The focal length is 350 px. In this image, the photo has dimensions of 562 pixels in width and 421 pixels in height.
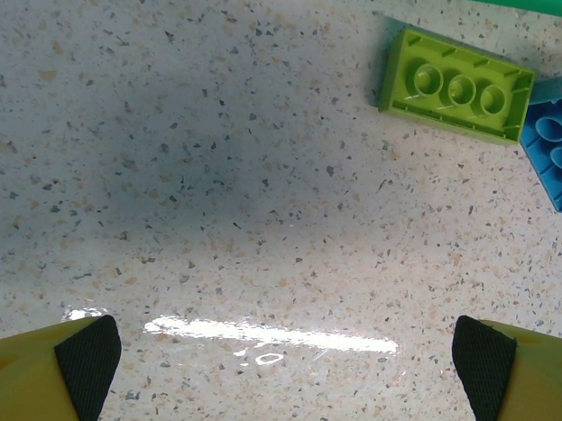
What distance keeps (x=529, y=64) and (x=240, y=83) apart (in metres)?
0.14

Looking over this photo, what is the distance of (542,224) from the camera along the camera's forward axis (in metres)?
0.17

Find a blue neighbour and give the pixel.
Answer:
[551, 159]

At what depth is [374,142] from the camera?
150 millimetres

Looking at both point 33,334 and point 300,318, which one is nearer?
point 33,334

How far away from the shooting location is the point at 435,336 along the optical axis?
16.9cm

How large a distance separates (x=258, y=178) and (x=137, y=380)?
0.10m

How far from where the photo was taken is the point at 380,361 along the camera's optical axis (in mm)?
165

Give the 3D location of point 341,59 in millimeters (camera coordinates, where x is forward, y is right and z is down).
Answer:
(143, 25, -62)

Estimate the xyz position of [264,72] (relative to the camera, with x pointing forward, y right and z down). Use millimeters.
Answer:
(137, -6, -54)

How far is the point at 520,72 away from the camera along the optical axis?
14.6cm

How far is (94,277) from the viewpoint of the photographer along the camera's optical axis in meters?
0.13

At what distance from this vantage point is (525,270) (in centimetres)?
17.6

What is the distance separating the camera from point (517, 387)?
0.07 meters

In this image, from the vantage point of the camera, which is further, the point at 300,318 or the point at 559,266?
the point at 559,266

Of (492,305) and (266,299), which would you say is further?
(492,305)

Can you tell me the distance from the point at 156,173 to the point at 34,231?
0.05 metres

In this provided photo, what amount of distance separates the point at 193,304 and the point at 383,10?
14.4 centimetres
